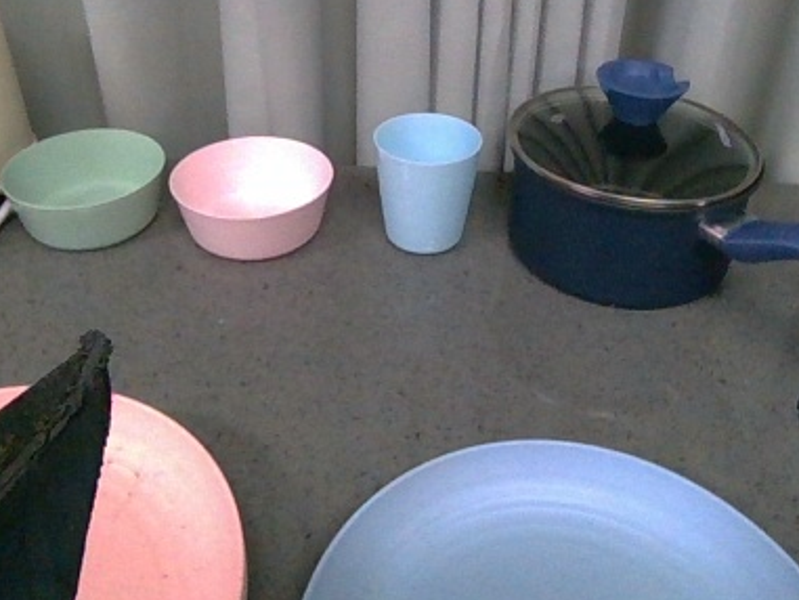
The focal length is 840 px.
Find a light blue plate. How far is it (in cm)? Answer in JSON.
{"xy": [569, 577], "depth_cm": 37.4}
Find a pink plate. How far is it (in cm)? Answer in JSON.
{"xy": [162, 533], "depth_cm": 37.8}
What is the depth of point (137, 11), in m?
0.664
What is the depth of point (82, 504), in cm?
9.1
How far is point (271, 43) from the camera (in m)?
0.653
